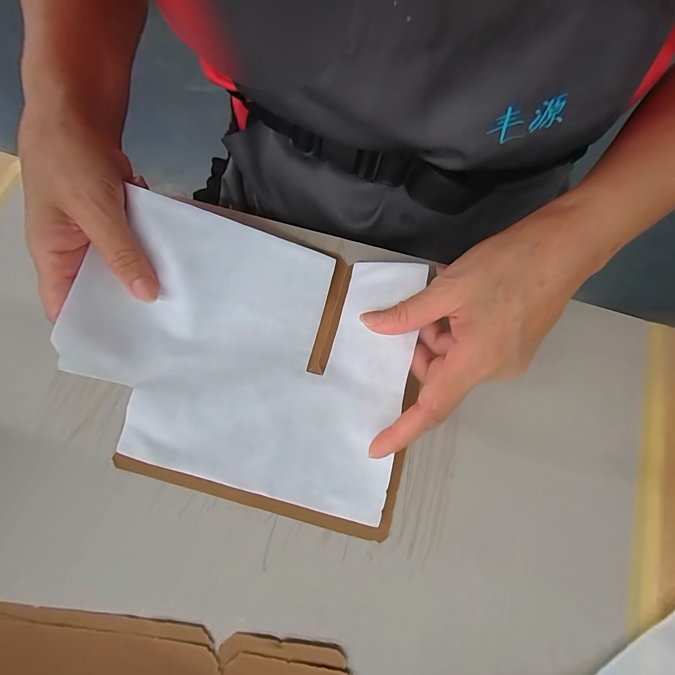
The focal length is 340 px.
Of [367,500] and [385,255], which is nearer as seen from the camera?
[367,500]

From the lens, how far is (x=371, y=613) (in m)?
0.209

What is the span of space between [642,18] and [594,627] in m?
0.313

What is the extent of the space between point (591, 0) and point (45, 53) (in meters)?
0.294

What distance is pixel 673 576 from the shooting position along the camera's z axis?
21.3 cm

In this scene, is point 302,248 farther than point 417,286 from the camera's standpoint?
Yes

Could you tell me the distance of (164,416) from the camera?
237mm

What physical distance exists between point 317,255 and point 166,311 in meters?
0.118

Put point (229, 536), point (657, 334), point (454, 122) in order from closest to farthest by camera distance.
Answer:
1. point (454, 122)
2. point (229, 536)
3. point (657, 334)

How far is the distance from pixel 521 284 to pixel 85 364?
10.48 inches

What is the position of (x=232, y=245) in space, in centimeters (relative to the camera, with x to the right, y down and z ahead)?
(-7.6, -6.6, 24.6)

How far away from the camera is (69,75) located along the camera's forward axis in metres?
0.210

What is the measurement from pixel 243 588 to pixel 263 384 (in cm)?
12.7

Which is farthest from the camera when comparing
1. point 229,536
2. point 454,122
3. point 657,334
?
point 657,334

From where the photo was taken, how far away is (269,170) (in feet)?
1.020

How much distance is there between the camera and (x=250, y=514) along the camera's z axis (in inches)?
8.85

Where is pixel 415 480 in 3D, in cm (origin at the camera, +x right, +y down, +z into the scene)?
(5.3, 9.7, 23.2)

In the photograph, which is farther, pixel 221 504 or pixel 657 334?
pixel 657 334

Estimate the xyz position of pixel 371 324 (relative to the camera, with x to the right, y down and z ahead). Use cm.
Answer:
(2.3, -0.9, 23.1)

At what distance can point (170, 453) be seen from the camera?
231mm

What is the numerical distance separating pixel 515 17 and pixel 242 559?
0.318 m

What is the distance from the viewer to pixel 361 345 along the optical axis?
0.251 meters

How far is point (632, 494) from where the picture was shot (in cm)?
22.7
